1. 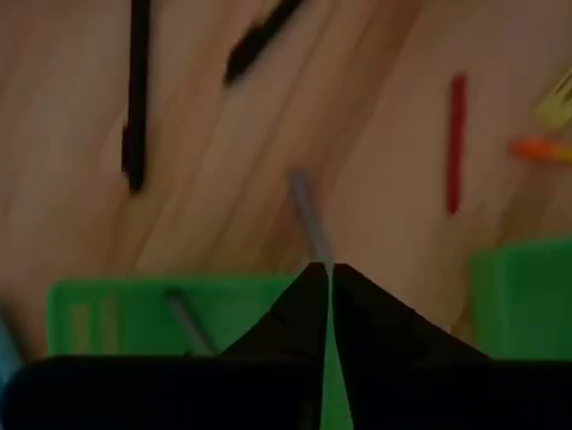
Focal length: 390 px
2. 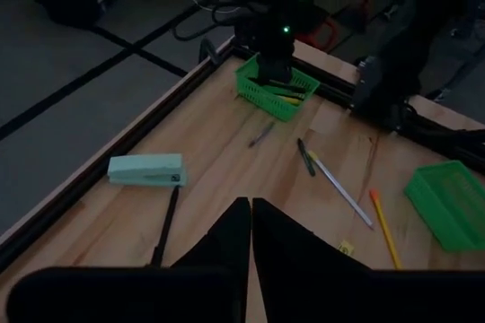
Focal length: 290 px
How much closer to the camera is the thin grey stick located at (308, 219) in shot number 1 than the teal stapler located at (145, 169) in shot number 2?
190 mm.
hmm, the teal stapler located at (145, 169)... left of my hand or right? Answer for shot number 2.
Left.
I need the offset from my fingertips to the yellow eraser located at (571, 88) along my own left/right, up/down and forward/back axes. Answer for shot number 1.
163 mm right, 50 mm up, 163 mm forward.
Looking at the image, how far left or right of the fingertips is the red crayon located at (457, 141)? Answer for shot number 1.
89 mm right.
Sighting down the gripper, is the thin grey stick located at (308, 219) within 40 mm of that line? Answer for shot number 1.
Yes.
